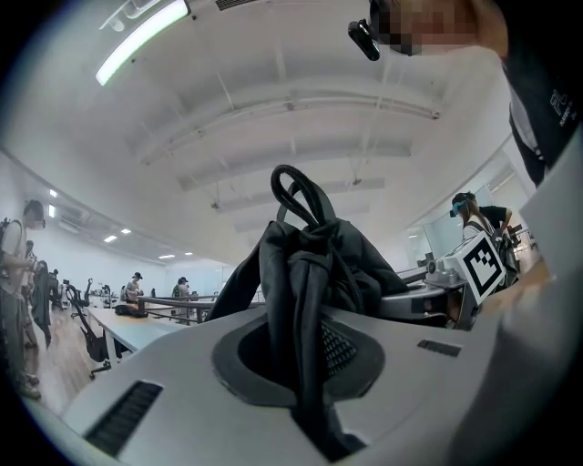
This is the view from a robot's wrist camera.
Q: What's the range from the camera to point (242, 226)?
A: The depth is 534.4 cm.
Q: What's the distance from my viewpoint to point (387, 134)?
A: 217.8 cm, roughly.
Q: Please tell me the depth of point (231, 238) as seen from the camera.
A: Close to 532.8 cm.
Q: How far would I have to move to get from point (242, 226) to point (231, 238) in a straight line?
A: Roughly 67.0 cm in a straight line.
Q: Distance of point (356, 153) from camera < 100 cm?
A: nope
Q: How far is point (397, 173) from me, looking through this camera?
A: Close to 316.6 cm.
